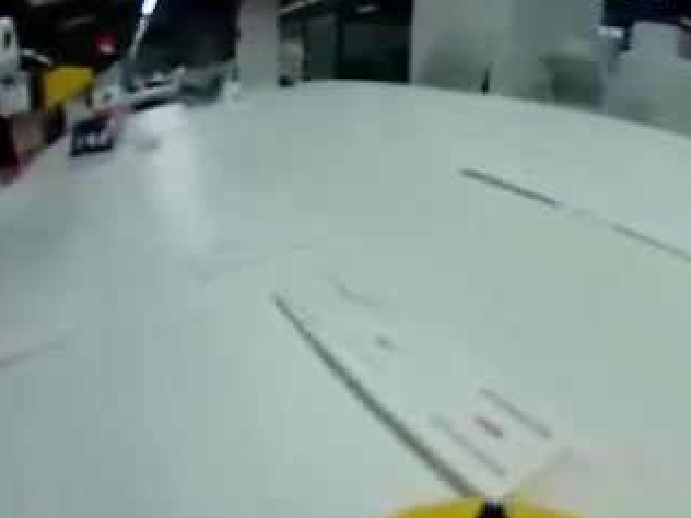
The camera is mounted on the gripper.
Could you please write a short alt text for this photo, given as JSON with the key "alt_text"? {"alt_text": "A blurry wide-angle view across a large pale surface with thin dark lines on it, and a dim, cluttered background beyond."}
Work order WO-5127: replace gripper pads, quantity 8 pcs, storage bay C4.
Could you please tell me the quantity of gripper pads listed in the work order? The work order lists a quantity of 8 pcs.
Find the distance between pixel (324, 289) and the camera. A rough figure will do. 10 in
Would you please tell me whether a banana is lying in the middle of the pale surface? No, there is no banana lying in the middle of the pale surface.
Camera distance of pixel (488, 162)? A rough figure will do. 18 in
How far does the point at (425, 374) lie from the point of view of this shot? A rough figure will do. 7 in
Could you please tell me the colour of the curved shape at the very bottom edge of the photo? The curved shape at the bottom edge is yellow.
